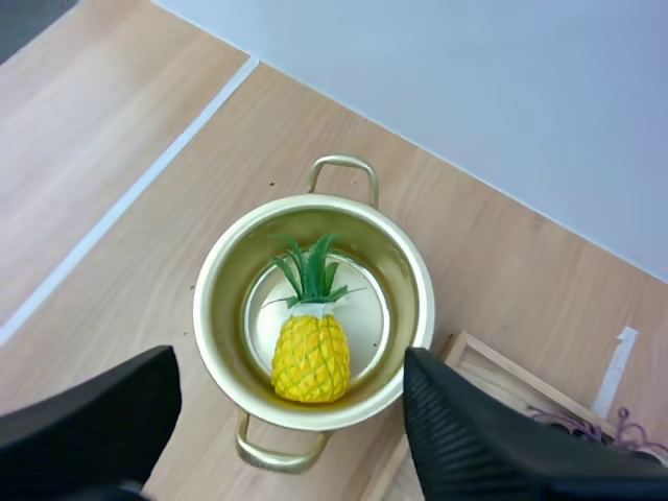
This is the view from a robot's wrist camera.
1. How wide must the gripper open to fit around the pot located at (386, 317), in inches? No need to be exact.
6 in
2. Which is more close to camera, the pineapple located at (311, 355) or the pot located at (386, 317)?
The pineapple
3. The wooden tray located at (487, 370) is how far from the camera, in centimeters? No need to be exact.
33 cm
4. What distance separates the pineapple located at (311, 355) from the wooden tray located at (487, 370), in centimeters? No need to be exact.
15 cm
